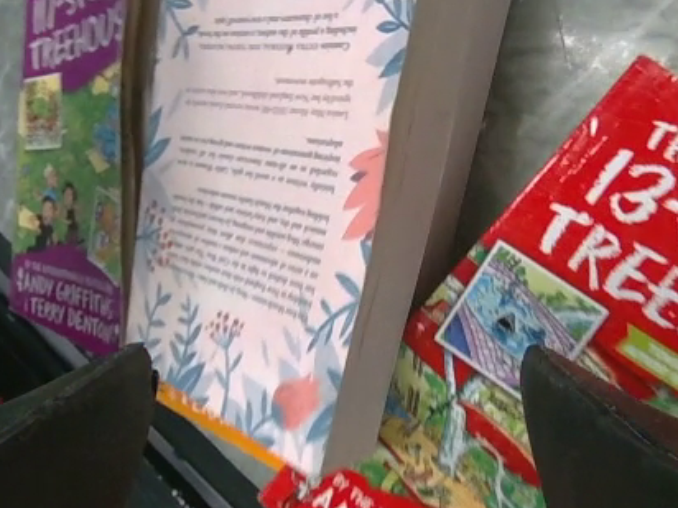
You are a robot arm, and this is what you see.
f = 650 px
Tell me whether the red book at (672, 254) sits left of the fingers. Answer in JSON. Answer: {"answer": false}
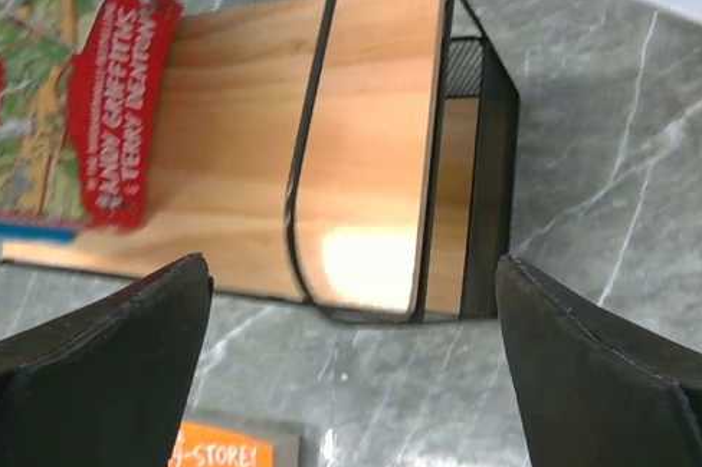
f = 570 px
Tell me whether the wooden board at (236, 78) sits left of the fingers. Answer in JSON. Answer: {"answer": true}
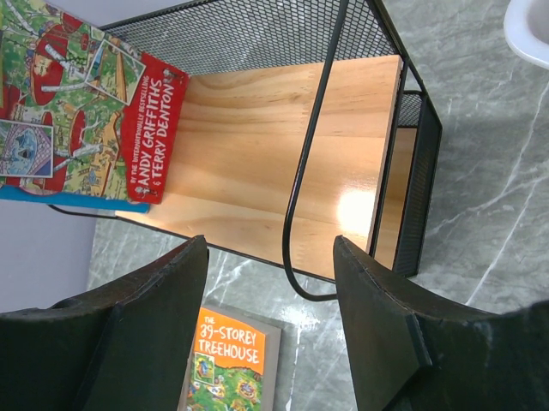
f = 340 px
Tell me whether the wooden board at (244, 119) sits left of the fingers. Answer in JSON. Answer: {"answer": true}
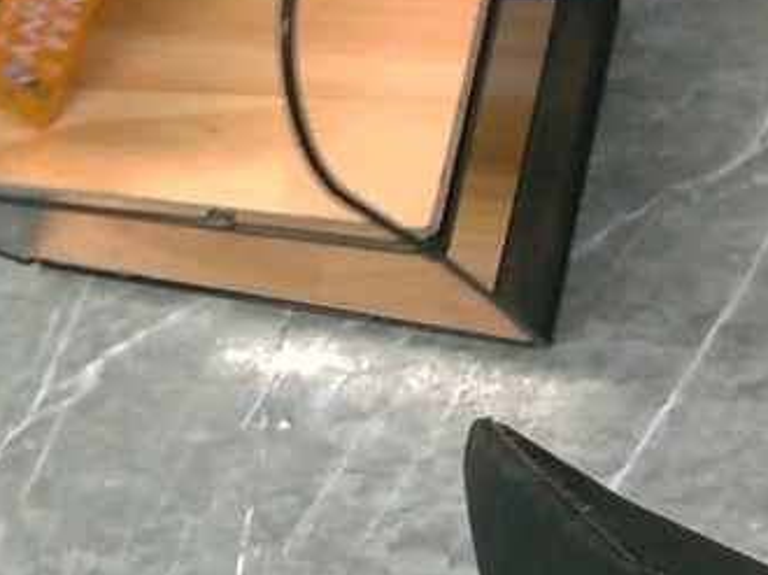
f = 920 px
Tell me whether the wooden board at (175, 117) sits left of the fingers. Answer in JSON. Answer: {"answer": true}
